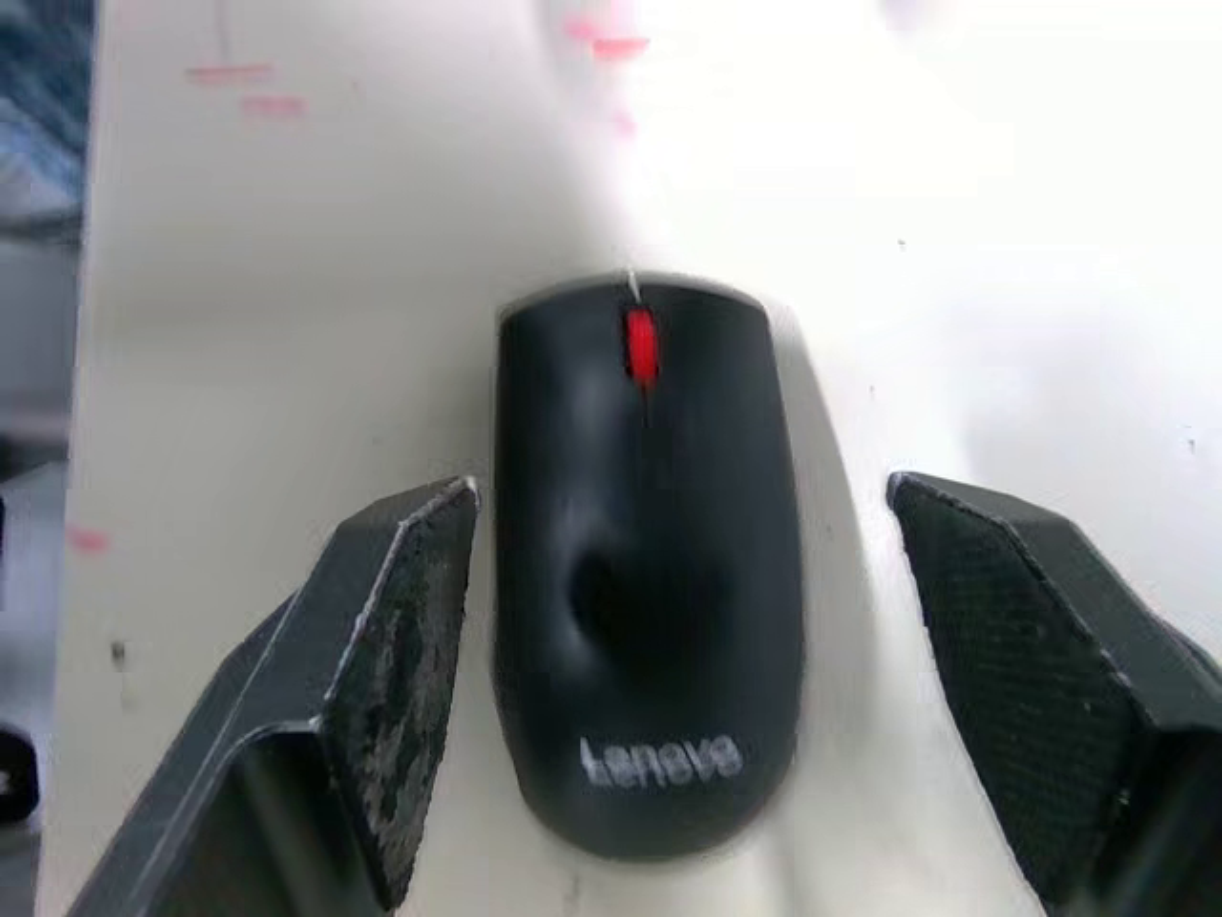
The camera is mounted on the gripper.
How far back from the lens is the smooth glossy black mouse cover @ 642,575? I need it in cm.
13.2 cm
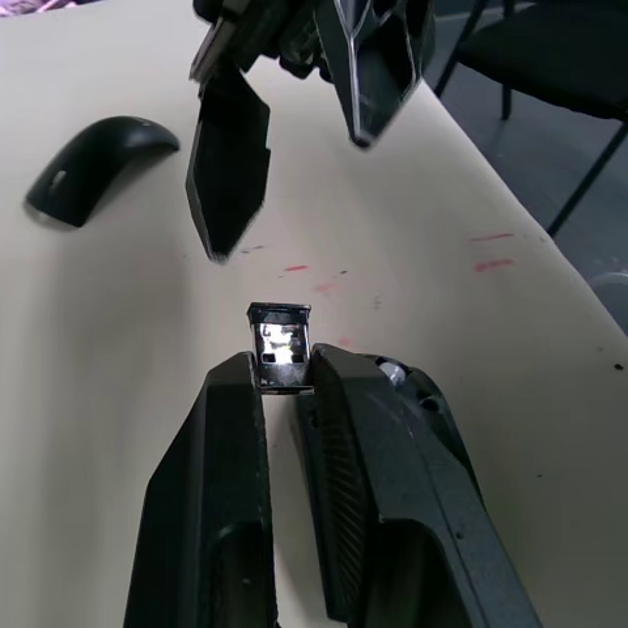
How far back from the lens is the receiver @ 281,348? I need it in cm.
10.4 cm
